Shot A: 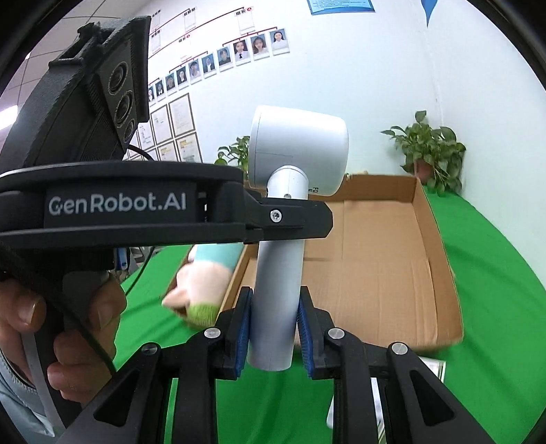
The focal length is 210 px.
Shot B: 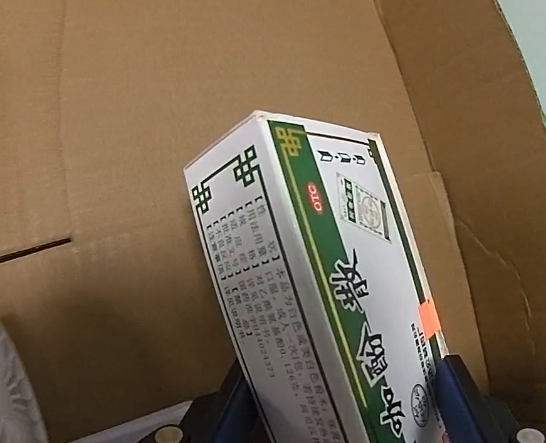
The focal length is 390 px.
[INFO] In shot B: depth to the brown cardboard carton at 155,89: 13.7 centimeters
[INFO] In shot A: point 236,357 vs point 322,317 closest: point 236,357
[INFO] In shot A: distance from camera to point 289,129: 10.8 centimeters
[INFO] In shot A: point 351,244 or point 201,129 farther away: point 201,129
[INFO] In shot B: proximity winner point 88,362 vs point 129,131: point 88,362
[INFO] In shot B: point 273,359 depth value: 9.3 centimeters
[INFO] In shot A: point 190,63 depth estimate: 115.8 centimeters
